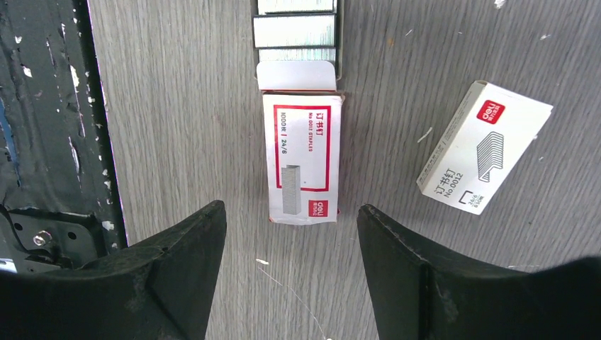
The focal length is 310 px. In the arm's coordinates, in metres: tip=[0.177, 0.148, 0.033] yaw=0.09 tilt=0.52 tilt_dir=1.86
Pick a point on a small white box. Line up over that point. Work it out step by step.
Small white box: at (500, 118)
Spot straight below the gripper: (293, 201)
Offset right in the picture ~ 0.088 m
Offset up in the picture ~ 0.045 m
Picture right, in the arm's axes = (cos(yaw), sin(yaw)) = (cos(0.09), sin(0.09)) = (0.996, 0.090)
Picture up, in the arm's axes = (-sin(yaw), cos(yaw)) = (-0.090, 0.996)
Move = offset right * picture right + offset up * picture up = 0.088 * (0.996, 0.090) + 0.045 * (-0.090, 0.996) = (0.084, 0.053) m
Target = tip + move = (0.177, 0.148) + (0.084, 0.053) = (0.261, 0.201) m
Distance to move = sqrt(0.084**2 + 0.053**2) = 0.099 m
Lined up before the move (within 0.02 m)? 0.099 >= 0.02, so no
